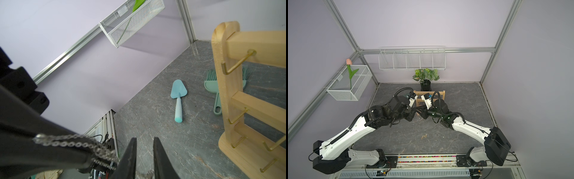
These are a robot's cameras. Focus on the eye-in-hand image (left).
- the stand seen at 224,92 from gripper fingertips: 13.2 cm
